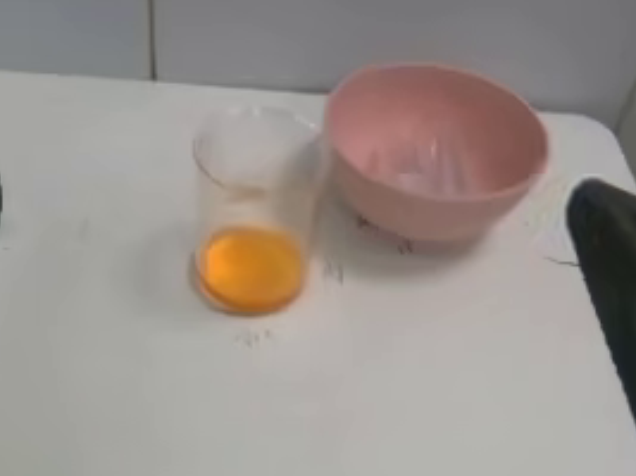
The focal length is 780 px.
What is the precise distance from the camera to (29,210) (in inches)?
20.67

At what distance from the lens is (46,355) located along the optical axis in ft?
1.454

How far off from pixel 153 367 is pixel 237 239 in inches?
3.55

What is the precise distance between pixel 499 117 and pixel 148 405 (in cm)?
31.7

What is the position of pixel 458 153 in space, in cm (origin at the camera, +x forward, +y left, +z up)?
(58.6, -10.0, 6.2)

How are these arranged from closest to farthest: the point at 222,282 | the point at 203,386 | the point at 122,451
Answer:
1. the point at 122,451
2. the point at 203,386
3. the point at 222,282

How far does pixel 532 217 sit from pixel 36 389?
14.29 inches

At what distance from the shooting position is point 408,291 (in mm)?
514

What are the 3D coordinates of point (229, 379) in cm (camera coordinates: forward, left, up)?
(44.8, 5.2, -8.2)

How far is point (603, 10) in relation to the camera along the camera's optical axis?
24.31 inches

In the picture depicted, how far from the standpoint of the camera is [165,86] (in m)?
0.648

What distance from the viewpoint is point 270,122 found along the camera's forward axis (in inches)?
18.31

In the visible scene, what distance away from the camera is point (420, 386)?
46.4 cm

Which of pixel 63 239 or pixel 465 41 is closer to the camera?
pixel 63 239

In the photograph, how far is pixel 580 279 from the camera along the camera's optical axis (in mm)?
541

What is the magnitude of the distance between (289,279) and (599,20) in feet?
1.091

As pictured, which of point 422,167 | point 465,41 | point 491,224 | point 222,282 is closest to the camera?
point 222,282

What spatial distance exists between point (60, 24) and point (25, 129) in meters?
0.094

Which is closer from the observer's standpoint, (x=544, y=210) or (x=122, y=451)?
(x=122, y=451)

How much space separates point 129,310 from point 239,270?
0.242 ft

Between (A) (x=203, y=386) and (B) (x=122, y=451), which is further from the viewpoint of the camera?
(A) (x=203, y=386)

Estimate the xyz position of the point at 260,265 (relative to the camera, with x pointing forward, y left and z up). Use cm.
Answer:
(46.9, 3.6, -1.6)

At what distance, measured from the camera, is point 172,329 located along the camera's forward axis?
469 mm
